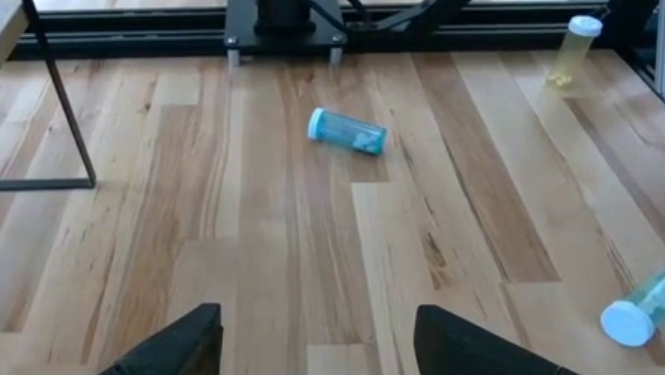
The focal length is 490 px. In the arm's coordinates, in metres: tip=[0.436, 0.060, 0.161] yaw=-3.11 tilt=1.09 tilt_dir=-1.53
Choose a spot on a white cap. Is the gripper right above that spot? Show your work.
White cap: pixel (626, 321)
Spot straight below the gripper: below the picture
Gap right in the picture ≈ 0.190 m
Gap up in the picture ≈ 0.100 m
Picture right, in the arm's axes = (cos(yaw), sin(yaw)) = (cos(-3.11), sin(-3.11)) = (-1.000, -0.032)
Picture up, in the arm's axes = (-sin(yaw), cos(yaw)) = (0.032, -1.000)
Move = gap right × picture right + gap up × picture up = 0.190 × (-1.000, -0.032) + 0.100 × (0.032, -1.000) = (-0.187, -0.106) m
New position = tip + move = (0.436, 0.060) + (-0.187, -0.106) = (0.249, -0.046) m
Distance to move = √((-0.187)² + (-0.106)²) = 0.215 m
Lined up (within 0.02 m)? 0.215 ≥ 0.02, so no
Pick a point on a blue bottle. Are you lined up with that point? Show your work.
Blue bottle: pixel (334, 128)
Spot straight below the gripper: below the picture
Gap right in the picture ≈ 0.028 m
Gap up in the picture ≈ 0.288 m
Picture right, in the arm's axes = (cos(yaw), sin(yaw)) = (cos(-3.11), sin(-3.11)) = (-1.000, -0.032)
Picture up, in the arm's axes = (-sin(yaw), cos(yaw)) = (0.032, -1.000)
Move = gap right × picture right + gap up × picture up = 0.028 × (-1.000, -0.032) + 0.288 × (0.032, -1.000) = (-0.019, -0.289) m
New position = tip + move = (0.436, 0.060) + (-0.019, -0.289) = (0.417, -0.229) m
Distance to move = √((-0.019)² + (-0.289)²) = 0.290 m
Lined up (within 0.02 m)? 0.290 ≥ 0.02, so no
